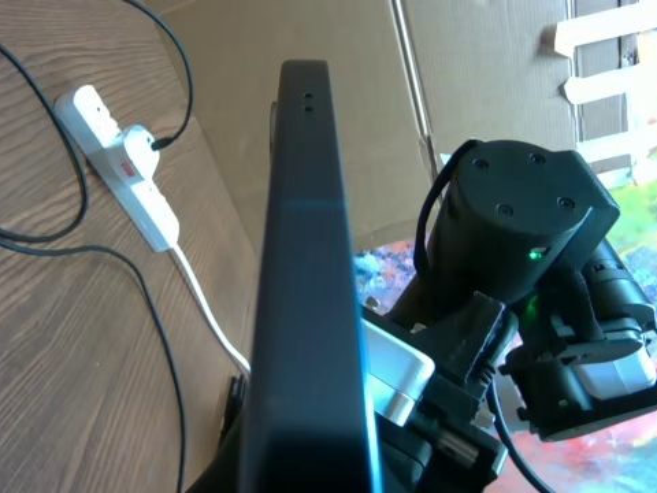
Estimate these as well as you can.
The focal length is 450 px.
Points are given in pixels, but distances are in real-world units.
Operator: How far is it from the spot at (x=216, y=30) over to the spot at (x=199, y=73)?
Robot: 86 millimetres or so.
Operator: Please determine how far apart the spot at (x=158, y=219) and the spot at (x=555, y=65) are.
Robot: 820 millimetres
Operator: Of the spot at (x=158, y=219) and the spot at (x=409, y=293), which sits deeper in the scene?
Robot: The farther one is the spot at (x=158, y=219).
